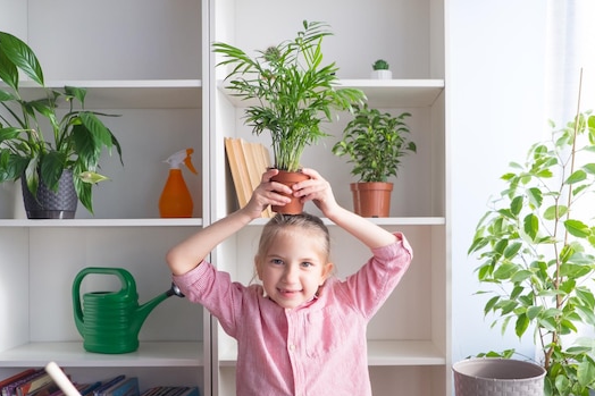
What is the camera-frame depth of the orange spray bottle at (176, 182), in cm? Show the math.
Edges: (181, 150), (175, 218)
True span across the line of sight: about 24.3 cm
Apparent span = sqrt((181 - 175)^2 + (218 - 150)^2) = 68 px
Focal length: about 590 px
Depth = focal length * true span / apparent span = 590 * 24.3 / 68 = 210.8 cm
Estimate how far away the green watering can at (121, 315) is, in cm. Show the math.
Edges: (72, 296), (184, 296)
True span across the line of sight: about 38.3 cm
Apparent span = 184 - 72 = 112 px
Depth = focal length * true span / apparent span = 590 * 38.3 / 112 = 201.8 cm
